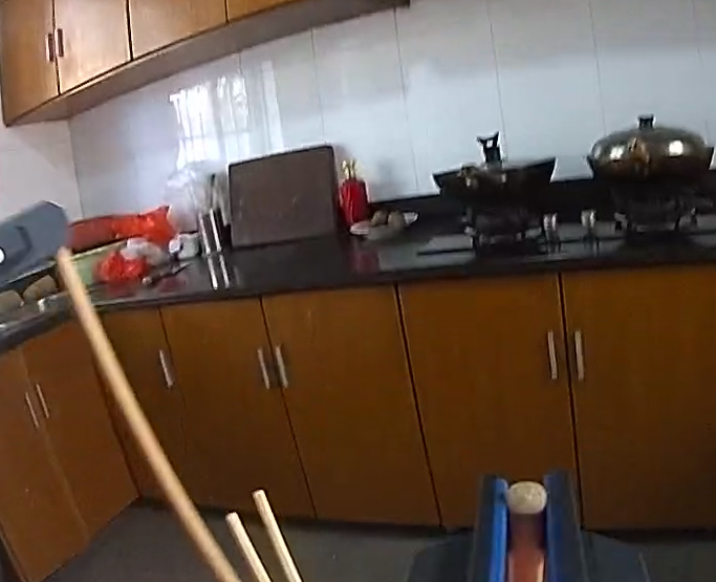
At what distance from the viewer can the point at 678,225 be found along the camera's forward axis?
1.354 m

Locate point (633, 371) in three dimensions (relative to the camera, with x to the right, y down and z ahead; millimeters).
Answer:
(588, 173, 1287)

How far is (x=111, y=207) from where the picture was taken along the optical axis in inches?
102.09

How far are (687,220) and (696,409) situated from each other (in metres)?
0.456

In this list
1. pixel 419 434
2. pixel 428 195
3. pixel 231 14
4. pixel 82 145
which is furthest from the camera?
pixel 82 145

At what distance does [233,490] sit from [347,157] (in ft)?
3.598

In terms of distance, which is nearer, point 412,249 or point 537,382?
point 537,382

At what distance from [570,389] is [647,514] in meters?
0.384

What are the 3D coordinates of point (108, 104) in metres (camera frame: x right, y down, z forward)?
(-1.076, -0.767, 2.482)

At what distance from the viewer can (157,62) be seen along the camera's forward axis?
198.9cm

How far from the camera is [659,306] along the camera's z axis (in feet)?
4.024

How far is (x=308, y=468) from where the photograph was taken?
173.9 centimetres

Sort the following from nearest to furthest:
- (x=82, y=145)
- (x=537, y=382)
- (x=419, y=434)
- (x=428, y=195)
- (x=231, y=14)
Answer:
(x=537, y=382) → (x=419, y=434) → (x=231, y=14) → (x=428, y=195) → (x=82, y=145)

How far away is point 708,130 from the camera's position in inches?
61.76

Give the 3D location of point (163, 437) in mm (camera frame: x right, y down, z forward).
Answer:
(-641, 448, 1967)

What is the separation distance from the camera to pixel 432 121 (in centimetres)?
191.6

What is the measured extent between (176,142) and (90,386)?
94.4 centimetres

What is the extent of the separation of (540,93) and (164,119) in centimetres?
142.2

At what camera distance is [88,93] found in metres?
2.178

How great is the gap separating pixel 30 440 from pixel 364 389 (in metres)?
1.069

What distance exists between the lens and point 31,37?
210.2cm

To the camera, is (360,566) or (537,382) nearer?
(537,382)

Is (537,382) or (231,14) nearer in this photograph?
(537,382)
